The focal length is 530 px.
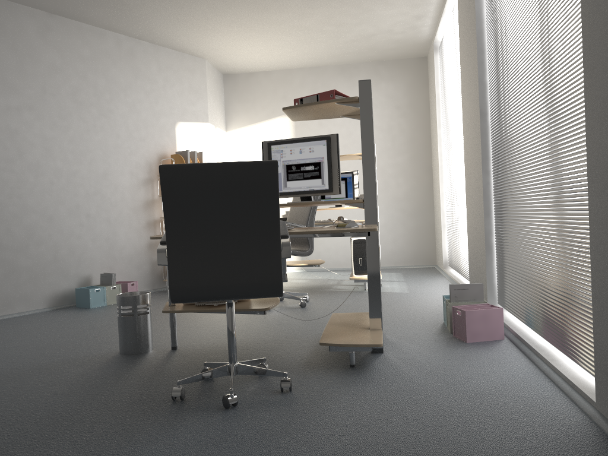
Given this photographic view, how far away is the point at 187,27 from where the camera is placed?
5.89 m

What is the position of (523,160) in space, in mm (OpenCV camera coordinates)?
(1284, -393, 3074)

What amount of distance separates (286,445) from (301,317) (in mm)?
2367

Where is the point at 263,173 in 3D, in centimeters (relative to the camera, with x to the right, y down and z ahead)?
(-17, -23, 218)

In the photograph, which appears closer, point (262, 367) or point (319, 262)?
point (262, 367)

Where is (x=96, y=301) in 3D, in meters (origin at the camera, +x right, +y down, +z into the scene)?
(-2.08, 0.74, 5.28)

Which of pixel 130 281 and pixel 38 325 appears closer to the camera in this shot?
pixel 38 325

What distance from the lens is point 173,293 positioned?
2247mm

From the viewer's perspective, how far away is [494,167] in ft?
12.6

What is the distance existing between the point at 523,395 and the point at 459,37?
3469 mm

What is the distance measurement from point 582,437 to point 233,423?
49.9 inches

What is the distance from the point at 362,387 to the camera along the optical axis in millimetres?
2442

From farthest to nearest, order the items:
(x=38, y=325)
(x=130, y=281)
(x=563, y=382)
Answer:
(x=130, y=281) → (x=38, y=325) → (x=563, y=382)

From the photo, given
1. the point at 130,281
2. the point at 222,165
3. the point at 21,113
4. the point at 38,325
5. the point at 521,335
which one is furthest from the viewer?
the point at 130,281

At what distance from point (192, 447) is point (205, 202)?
3.10ft

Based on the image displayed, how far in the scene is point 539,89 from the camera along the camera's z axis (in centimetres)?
270

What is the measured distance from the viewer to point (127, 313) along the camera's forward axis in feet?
10.7

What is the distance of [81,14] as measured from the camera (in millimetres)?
5404

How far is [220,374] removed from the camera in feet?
8.14

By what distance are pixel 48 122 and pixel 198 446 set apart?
14.6 feet

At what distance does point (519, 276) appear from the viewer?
328cm

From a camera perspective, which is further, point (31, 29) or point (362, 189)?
point (362, 189)

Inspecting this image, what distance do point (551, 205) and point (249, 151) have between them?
574 centimetres
